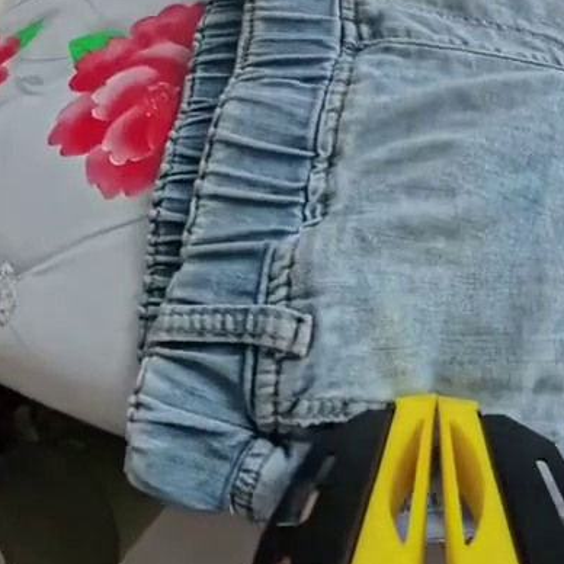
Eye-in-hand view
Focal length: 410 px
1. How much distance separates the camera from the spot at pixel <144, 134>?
around 199 mm
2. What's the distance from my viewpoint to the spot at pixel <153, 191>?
around 189 mm
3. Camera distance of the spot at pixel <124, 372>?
around 179 mm
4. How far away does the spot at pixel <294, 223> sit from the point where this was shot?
around 174 mm
